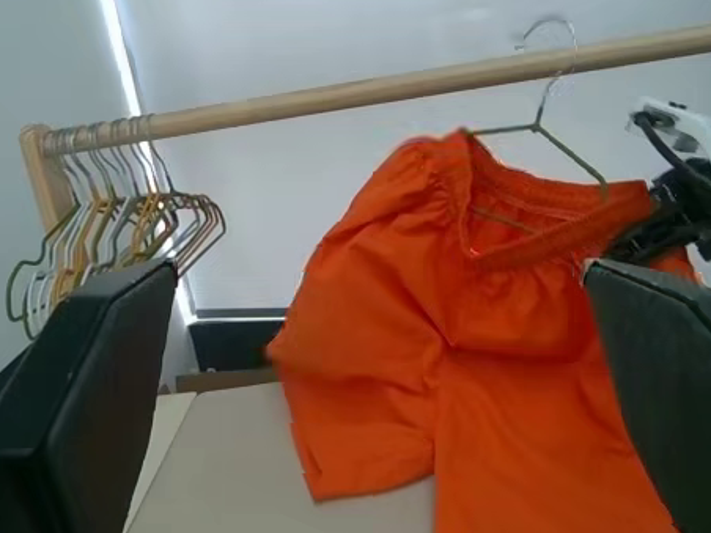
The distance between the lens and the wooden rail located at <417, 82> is 0.660m.
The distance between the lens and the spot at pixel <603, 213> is 0.496m.
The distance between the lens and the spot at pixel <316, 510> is 0.516m.
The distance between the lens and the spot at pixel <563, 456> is 0.524m.
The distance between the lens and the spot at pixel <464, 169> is 0.556m.
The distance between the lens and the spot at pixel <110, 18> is 1.255m.
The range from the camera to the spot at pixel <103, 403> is 0.071m.
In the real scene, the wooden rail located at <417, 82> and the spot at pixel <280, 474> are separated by 0.417m, point to point.
